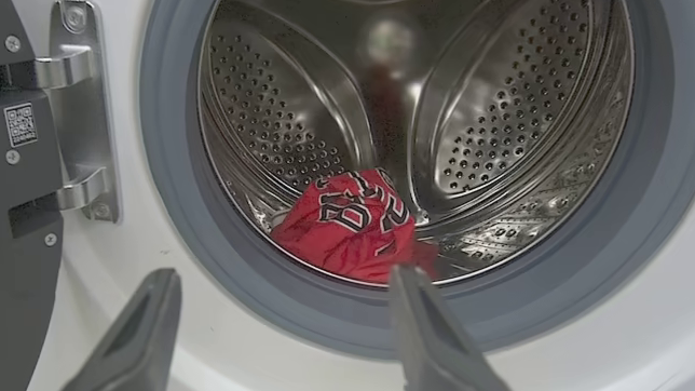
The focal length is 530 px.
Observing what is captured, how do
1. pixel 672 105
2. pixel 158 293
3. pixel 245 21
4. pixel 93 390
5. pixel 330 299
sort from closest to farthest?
1. pixel 93 390
2. pixel 158 293
3. pixel 672 105
4. pixel 330 299
5. pixel 245 21

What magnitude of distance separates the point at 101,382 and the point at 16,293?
26.6 cm

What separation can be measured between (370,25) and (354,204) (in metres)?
0.286

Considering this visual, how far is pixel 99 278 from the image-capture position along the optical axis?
38.0cm

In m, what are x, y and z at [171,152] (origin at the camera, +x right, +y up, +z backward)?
(-0.116, 0.028, -0.346)

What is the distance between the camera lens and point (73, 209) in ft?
1.184

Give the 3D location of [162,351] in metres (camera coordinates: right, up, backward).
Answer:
(-0.032, -0.027, -0.088)

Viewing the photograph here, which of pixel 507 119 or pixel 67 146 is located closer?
pixel 67 146

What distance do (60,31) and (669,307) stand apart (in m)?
0.431

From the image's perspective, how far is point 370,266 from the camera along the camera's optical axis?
0.498 m

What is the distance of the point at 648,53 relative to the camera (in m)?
0.355

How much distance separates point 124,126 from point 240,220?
5.02 inches

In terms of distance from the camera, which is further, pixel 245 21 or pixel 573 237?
pixel 245 21

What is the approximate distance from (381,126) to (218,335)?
40.6cm

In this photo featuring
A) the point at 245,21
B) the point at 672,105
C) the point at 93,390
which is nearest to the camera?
the point at 93,390

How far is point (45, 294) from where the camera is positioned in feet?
1.013

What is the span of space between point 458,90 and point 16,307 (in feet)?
1.891

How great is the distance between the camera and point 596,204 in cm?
39.3

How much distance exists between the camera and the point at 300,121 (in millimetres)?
739

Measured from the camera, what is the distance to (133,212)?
368 mm

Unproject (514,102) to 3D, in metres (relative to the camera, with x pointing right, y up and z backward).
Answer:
(0.212, 0.118, -0.728)

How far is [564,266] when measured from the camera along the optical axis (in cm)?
38.6

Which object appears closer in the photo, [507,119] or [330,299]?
[330,299]
